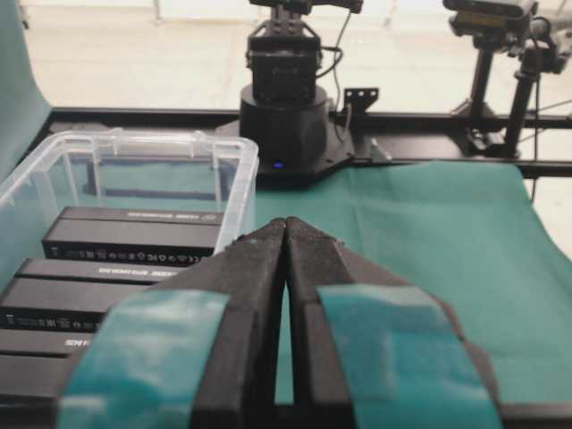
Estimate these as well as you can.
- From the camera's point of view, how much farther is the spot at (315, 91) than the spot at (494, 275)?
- 24.1 inches
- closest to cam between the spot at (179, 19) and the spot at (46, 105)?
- the spot at (46, 105)
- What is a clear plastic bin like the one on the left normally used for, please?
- It is normally used for storing and carrying items while keeping them visible.
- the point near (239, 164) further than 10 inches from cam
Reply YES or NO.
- YES
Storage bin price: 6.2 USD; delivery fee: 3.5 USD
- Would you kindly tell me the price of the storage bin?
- 6.2 USD
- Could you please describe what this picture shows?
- A robot's gripper with teal-coloured pads reaches over a work surface with a green cloth and a clear plastic bin of black rectangular items, with robotic equipment mounted behind.
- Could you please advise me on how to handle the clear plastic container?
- Hold it by its rim or sides and keep it level so nothing spills out.
